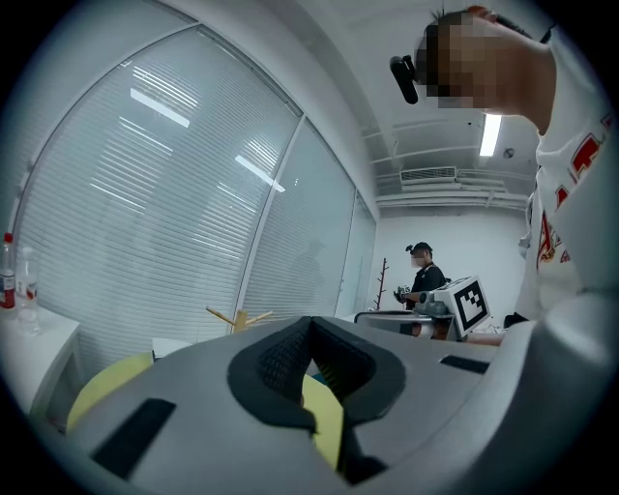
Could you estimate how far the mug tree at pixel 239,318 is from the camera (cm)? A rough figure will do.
I'd say 26 centimetres.
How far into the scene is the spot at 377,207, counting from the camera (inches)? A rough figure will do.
It's about 101 inches away.
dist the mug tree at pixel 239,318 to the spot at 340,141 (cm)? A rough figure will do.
Just about 184 centimetres.
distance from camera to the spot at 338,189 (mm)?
Estimated at 1412 millimetres.
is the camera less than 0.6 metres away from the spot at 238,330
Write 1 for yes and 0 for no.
1
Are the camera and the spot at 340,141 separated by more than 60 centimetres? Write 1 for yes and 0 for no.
1
